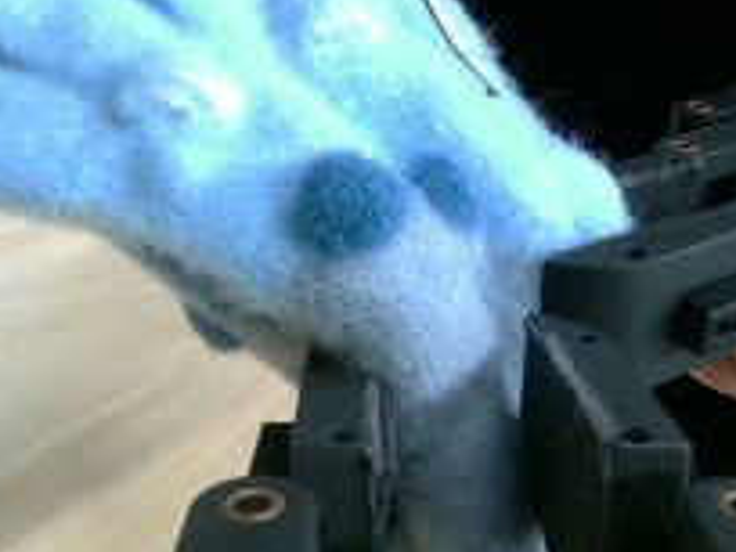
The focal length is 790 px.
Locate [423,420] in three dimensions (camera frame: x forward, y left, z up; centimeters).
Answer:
(8.8, -0.6, -1.6)

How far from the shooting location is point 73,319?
24.3cm

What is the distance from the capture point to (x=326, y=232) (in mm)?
90

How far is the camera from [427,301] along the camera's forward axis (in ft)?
0.302

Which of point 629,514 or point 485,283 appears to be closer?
point 629,514

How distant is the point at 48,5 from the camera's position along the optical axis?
93mm

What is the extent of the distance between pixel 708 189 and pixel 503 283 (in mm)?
65

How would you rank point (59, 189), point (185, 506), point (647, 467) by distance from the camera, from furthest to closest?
1. point (185, 506)
2. point (59, 189)
3. point (647, 467)

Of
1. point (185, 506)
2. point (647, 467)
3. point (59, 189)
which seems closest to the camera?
point (647, 467)

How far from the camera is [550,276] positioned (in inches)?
4.05

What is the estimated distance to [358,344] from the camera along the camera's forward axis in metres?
0.089

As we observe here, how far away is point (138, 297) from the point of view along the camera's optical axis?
26.5 cm

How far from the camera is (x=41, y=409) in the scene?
22.0cm

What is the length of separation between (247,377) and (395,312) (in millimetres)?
201

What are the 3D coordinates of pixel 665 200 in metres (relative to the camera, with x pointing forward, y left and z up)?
(0.141, -0.054, 0.014)

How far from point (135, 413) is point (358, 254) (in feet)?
0.569

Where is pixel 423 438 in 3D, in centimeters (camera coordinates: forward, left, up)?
(8.8, -0.6, -1.9)

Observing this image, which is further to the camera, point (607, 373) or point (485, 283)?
point (485, 283)

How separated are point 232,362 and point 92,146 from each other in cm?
19.9

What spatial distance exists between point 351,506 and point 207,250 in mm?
35

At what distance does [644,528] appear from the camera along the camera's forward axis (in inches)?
2.69

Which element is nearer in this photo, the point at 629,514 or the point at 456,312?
the point at 629,514
